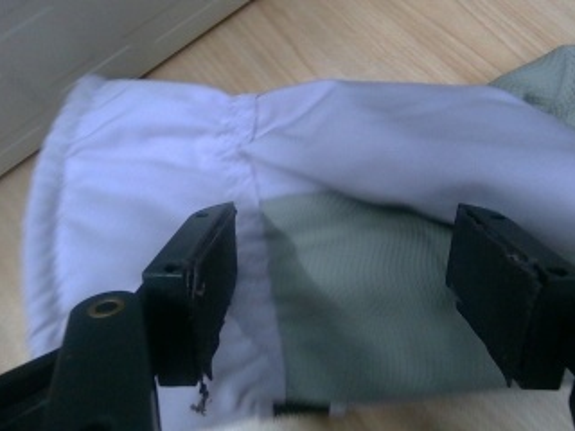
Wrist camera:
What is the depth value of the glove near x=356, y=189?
9.3 cm.
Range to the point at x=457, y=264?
8.7 cm.
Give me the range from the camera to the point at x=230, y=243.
9.1 cm.
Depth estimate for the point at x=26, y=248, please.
9.4 cm.
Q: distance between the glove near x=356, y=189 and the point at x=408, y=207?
1.4 cm.
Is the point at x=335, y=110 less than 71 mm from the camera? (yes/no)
No.
